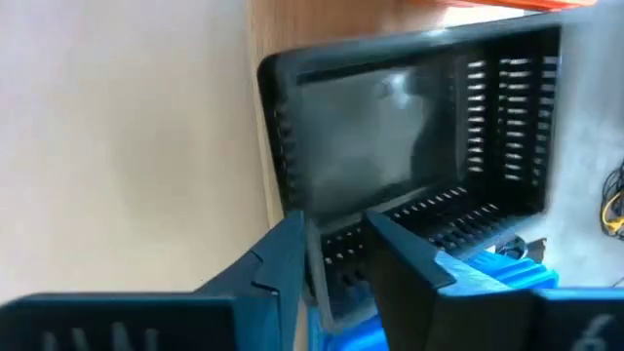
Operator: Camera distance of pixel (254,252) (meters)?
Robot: 0.074 m.
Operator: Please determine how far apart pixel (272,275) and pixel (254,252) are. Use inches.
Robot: 0.5 in.
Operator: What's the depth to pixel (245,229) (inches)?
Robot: 9.1 in.
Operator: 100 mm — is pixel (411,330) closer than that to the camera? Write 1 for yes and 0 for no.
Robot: 1
